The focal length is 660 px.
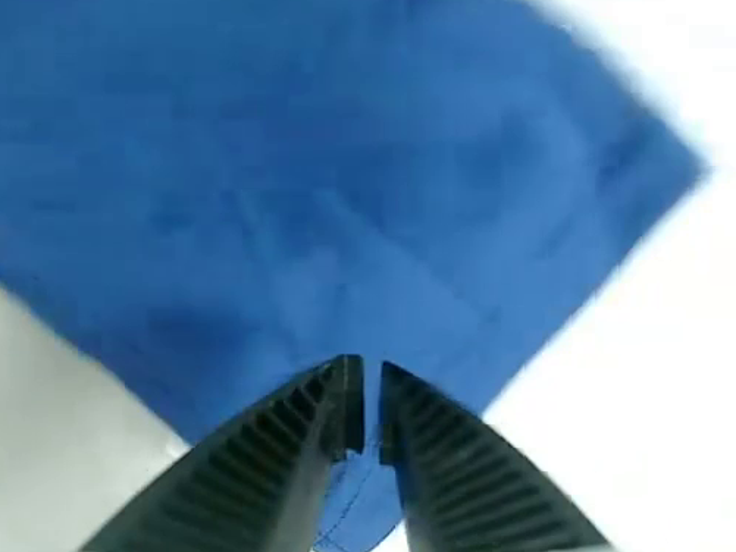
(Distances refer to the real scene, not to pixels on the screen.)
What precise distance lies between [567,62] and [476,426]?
4.72 inches

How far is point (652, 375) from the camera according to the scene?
18.9 centimetres

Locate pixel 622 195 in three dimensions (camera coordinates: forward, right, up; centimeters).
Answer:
(18.6, 7.2, 2.3)

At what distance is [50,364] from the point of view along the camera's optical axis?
18.8cm

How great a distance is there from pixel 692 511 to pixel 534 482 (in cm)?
12.8

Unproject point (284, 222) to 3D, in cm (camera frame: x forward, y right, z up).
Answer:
(18.3, -2.3, 1.5)

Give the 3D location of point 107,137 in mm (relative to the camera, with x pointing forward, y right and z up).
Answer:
(182, -70, 37)

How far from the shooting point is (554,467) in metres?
0.191

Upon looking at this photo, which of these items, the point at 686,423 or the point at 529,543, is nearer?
the point at 529,543

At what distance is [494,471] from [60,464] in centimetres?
14.2

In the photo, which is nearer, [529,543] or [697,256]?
[529,543]

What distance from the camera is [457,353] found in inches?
7.32

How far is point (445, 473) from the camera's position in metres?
0.098

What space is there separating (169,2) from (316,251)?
78 mm

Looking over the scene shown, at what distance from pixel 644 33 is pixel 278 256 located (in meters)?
0.119

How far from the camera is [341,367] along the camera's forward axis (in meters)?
0.126

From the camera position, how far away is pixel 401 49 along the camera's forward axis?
183 millimetres

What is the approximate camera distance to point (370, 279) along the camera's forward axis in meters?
0.184

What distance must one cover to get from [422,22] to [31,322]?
0.444ft

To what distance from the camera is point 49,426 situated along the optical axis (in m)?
0.189
